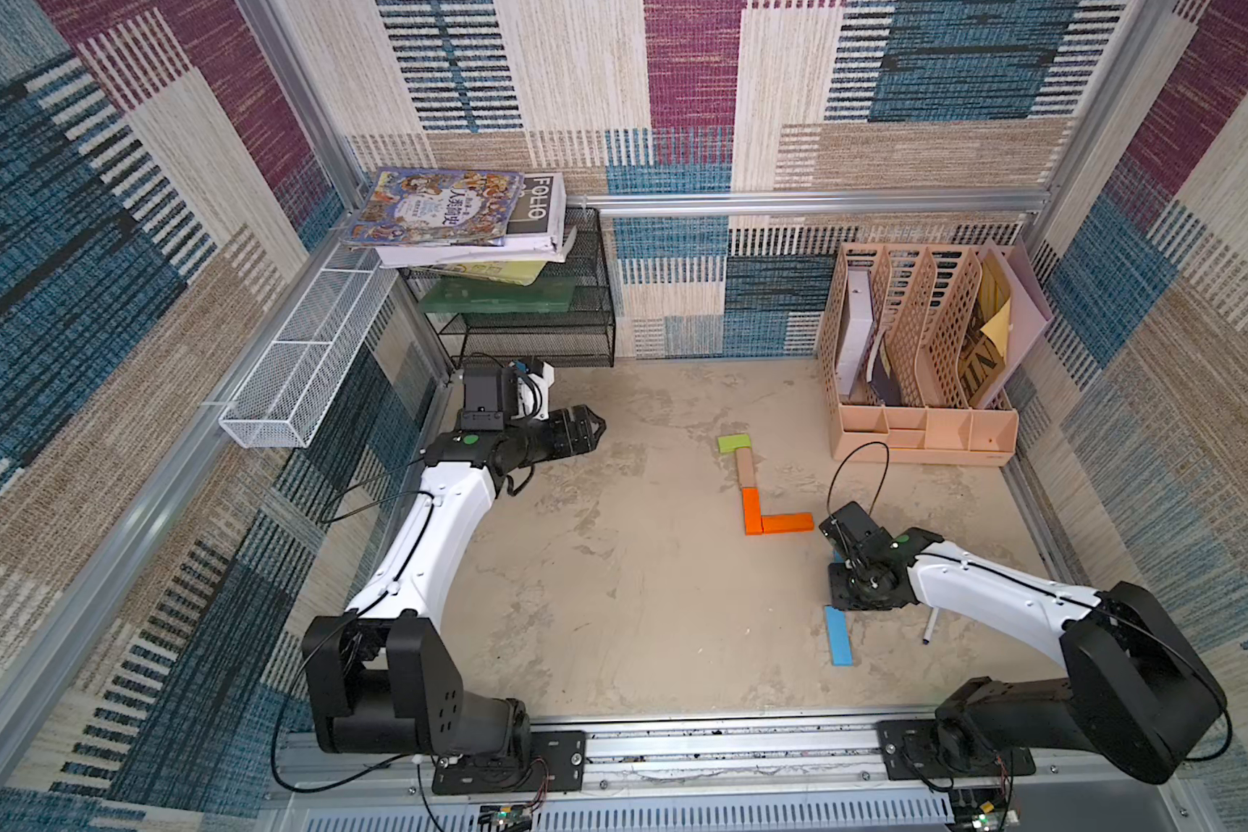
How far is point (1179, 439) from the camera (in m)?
0.739
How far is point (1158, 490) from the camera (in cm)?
77.6
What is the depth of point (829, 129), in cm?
88.2
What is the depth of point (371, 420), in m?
0.997
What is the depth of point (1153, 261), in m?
0.771
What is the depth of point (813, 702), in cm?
79.6
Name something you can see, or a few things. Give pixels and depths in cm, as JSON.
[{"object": "green block", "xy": [727, 444], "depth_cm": 107.4}, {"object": "natural wood block", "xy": [743, 455], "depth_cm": 105.7}, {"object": "pink desk file organizer", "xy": [920, 347], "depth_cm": 122.7}, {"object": "colourful illustrated book", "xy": [398, 205], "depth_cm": 83.6}, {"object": "white wire mesh basket", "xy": [281, 405], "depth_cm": 71.1}, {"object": "green folder on shelf", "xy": [462, 294], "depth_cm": 99.5}]
